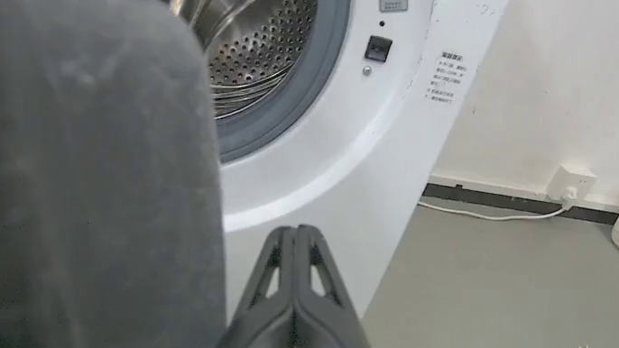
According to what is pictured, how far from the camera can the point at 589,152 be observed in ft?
3.702

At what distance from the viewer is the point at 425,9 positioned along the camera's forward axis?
0.401 metres

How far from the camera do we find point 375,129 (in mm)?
458

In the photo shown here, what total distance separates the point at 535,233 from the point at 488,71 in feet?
1.488

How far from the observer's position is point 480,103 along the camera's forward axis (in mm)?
1039

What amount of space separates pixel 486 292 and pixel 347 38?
2.287 feet

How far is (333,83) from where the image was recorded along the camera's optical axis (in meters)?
0.441

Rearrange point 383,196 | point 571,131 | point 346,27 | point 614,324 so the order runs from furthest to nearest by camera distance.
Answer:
point 571,131, point 614,324, point 383,196, point 346,27

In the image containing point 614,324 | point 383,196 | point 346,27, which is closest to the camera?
point 346,27

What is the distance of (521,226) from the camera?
1148mm

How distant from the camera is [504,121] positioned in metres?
1.071

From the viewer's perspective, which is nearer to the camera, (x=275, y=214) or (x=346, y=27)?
(x=346, y=27)

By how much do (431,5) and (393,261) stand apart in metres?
0.626

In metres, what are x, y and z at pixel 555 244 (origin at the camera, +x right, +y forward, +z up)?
(0.632, 1.115, -0.184)

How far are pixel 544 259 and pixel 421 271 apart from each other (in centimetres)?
36.2

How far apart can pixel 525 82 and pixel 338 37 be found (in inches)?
30.19

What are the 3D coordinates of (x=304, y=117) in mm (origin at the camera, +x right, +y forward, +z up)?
(-6, 457, 56)

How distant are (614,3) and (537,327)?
0.696m

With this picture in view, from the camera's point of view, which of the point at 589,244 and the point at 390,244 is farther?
the point at 589,244

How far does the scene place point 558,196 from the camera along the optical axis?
116.2 centimetres

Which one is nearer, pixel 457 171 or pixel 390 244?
pixel 390 244

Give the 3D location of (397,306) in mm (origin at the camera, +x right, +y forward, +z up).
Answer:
(164, 810, -252)

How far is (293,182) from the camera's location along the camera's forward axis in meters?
0.491
